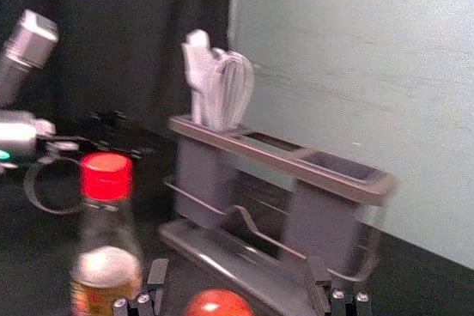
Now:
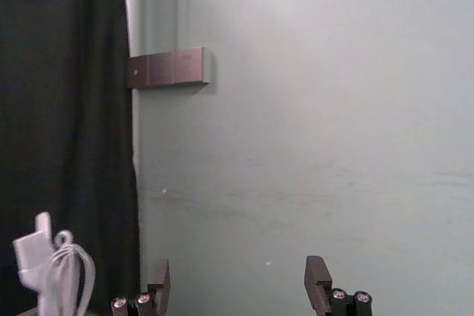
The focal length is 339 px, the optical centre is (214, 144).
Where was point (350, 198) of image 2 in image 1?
[467, 85]
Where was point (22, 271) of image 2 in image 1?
[189, 72]
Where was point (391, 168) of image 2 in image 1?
out of view
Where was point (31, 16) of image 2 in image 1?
out of view
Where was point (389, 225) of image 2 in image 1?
out of view
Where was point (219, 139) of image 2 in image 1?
[326, 13]
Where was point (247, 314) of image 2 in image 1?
hidden
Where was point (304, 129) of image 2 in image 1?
[431, 5]
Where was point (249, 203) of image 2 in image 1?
[347, 83]
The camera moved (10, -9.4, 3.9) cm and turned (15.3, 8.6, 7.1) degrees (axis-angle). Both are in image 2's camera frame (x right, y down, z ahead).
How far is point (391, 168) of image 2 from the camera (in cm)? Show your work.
Match in image 1: out of view, so can't triangulate
Depth by eye ≈ 64.4 cm
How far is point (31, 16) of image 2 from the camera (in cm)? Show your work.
Match in image 1: out of view, so can't triangulate
Depth by eye ≈ 80.5 cm
